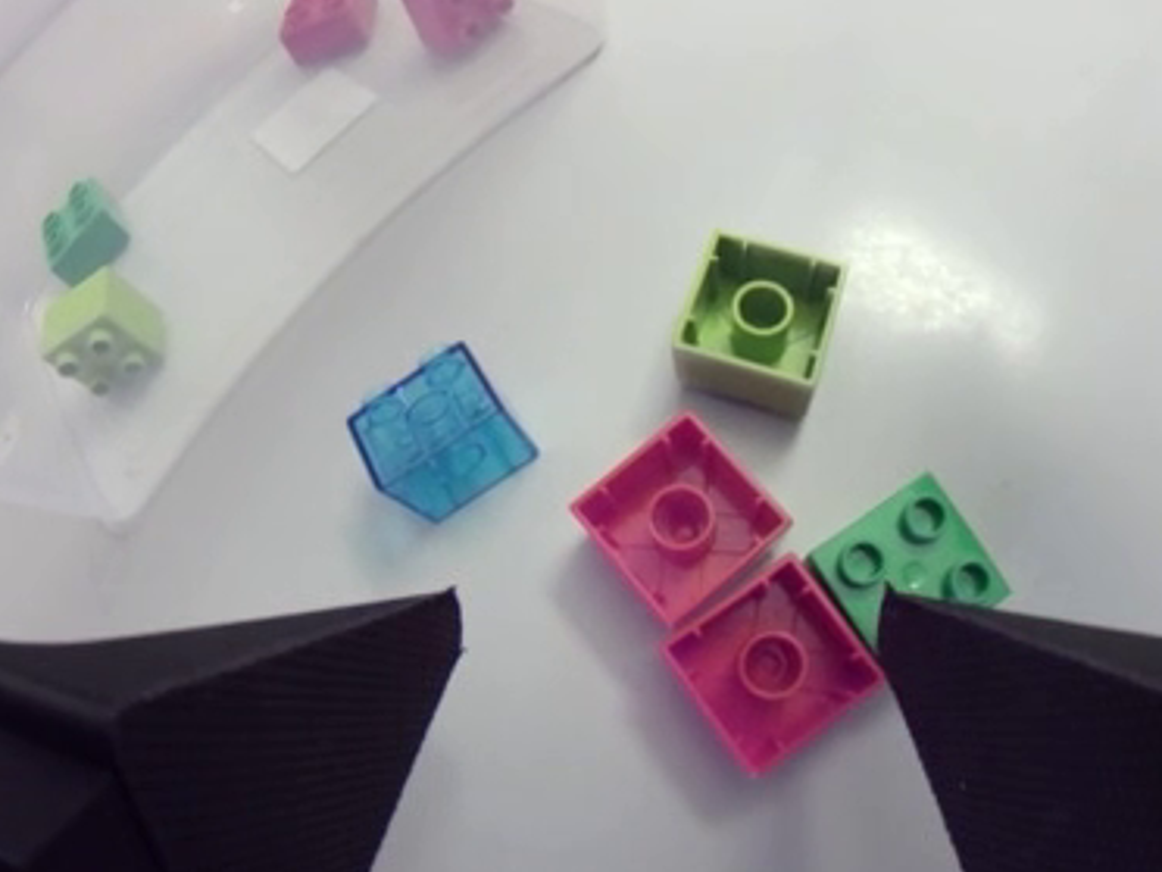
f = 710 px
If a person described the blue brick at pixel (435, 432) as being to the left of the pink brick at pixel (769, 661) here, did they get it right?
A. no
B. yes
B

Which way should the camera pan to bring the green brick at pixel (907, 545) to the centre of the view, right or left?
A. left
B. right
B

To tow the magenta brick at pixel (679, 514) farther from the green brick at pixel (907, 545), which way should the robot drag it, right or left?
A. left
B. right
A

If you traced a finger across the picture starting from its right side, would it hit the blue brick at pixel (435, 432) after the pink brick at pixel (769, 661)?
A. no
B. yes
B

